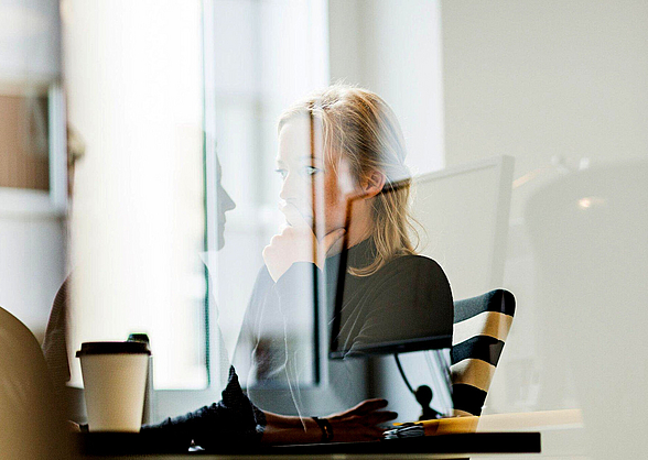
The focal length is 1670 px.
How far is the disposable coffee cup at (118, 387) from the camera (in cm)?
199.4
